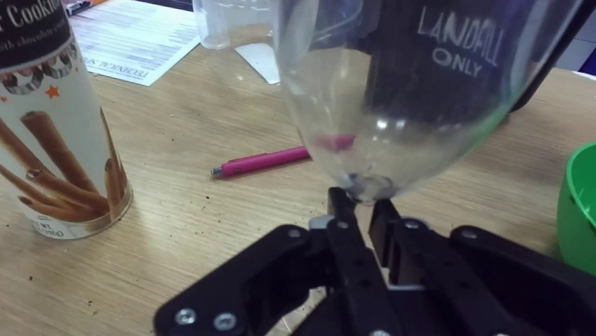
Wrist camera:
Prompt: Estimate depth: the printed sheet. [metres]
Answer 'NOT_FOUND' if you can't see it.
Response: 0.460

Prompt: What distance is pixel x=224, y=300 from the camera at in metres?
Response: 0.088

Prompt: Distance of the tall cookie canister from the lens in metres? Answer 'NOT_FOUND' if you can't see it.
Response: 0.199

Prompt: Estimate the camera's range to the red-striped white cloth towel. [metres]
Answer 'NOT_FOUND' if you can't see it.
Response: NOT_FOUND

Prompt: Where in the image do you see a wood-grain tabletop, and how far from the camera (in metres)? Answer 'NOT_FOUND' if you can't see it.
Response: x=195, y=233, 0.257 meters

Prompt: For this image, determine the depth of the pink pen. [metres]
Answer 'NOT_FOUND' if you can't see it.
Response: 0.308

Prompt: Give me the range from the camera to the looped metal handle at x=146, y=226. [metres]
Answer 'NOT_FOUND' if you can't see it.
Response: NOT_FOUND

